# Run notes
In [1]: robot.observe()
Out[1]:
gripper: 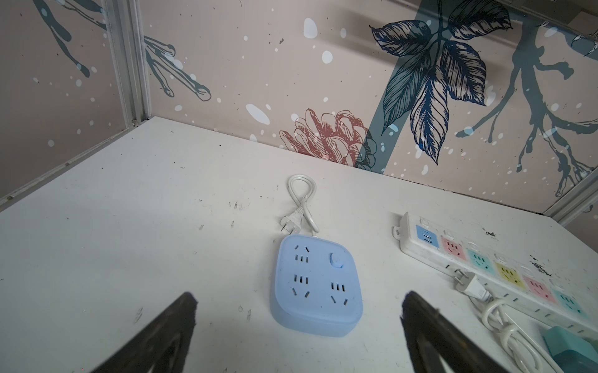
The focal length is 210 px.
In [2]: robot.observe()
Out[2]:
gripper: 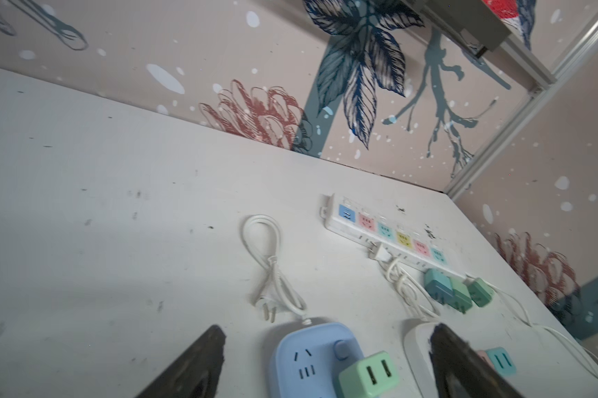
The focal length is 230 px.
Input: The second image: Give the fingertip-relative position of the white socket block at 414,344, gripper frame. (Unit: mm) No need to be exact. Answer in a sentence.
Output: That's 117 mm to the right, 204 mm down and 130 mm forward.
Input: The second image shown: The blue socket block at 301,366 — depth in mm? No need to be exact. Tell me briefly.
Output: Roughly 219 mm.
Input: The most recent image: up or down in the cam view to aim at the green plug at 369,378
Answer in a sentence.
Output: The gripper should go down.
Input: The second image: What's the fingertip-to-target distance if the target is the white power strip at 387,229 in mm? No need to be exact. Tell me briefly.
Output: About 384 mm straight-line.
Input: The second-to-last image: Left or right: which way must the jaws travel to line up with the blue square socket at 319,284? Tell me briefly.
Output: Right!
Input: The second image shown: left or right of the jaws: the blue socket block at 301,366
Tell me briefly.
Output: Hmm, left.
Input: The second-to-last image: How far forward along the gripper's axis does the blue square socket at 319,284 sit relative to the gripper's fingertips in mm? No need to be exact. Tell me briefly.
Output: Approximately 94 mm.
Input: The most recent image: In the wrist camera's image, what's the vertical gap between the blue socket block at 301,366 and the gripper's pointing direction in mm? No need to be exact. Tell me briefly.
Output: Target offset 140 mm down.
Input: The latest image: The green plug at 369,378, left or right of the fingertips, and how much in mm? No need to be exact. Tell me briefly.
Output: 37 mm to the right, roughly.
